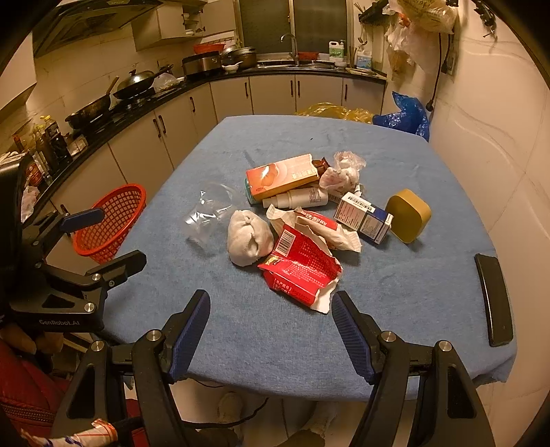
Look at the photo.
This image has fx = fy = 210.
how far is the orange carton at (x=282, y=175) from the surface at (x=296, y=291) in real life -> ~16.8 centimeters
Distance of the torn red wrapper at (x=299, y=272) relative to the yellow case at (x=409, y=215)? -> ~17.3 centimeters
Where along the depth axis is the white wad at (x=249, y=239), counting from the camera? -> ~23.7 centimeters
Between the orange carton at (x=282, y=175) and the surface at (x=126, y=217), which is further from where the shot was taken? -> the surface at (x=126, y=217)
